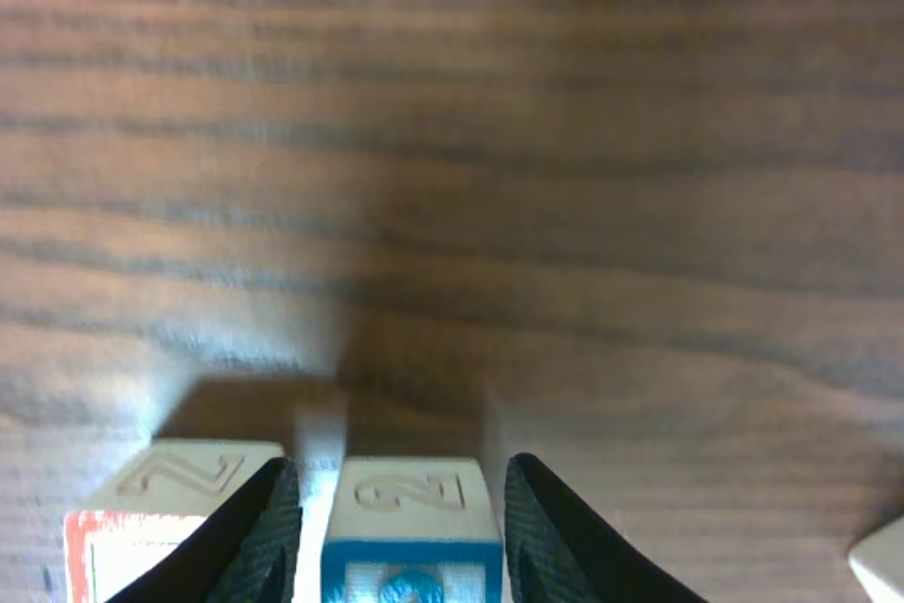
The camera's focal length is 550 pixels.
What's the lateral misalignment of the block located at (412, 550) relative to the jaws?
I'd say 0.3 centimetres right.

